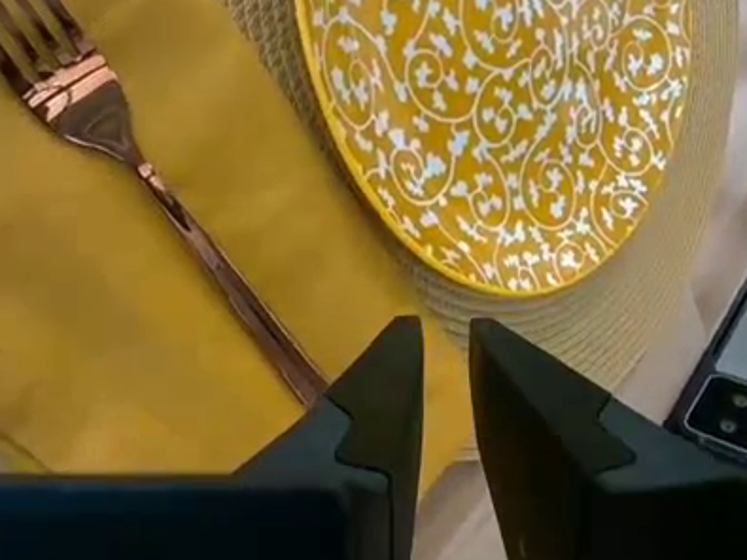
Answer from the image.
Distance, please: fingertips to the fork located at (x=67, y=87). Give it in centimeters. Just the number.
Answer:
10.3
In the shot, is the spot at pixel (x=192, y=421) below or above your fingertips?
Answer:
Below.
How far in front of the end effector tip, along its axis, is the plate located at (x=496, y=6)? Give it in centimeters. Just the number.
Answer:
14.4
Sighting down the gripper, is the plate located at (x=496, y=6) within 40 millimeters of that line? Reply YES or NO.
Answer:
NO.
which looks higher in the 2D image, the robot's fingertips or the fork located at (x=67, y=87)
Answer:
The fork located at (x=67, y=87).
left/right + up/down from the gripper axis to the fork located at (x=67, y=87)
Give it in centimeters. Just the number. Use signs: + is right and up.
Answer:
[-8.3, 4.0]
